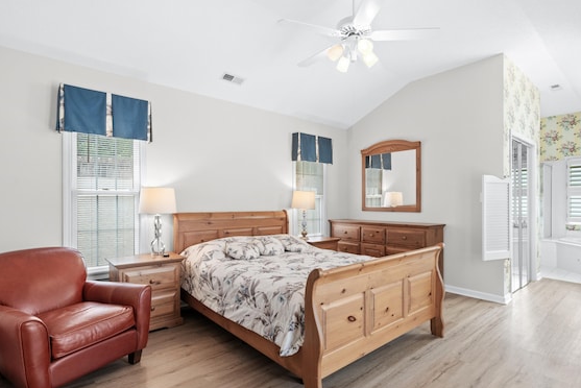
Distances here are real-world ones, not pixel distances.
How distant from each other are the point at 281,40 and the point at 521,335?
4023 mm

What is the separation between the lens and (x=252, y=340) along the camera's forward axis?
2.60 metres

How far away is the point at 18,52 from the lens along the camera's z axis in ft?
10.3

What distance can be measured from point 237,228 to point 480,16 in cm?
372

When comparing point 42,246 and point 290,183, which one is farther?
point 290,183

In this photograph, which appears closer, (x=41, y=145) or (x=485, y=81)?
(x=41, y=145)

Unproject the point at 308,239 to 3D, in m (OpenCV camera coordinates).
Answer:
(0.28, 0.70, 5.04)

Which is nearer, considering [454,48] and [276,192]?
[454,48]

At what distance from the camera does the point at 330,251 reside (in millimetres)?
4057

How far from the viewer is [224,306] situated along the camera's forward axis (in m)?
2.92

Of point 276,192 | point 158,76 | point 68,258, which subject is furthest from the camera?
point 276,192

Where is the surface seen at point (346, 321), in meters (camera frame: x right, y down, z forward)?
(0.40, 0.90, 2.29)

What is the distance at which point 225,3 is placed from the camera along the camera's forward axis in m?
3.29

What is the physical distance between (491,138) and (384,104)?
1.90 metres

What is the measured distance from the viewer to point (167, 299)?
344cm

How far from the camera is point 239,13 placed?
11.2ft

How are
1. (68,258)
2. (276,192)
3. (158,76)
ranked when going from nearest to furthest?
1. (68,258)
2. (158,76)
3. (276,192)

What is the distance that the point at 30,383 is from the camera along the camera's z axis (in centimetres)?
201

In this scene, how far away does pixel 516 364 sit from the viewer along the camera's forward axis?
259 cm

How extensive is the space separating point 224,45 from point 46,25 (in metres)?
1.61

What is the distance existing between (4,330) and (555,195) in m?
8.13

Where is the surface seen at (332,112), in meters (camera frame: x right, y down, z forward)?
(0.71, -1.37, 5.58)

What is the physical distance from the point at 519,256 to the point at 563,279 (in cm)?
123
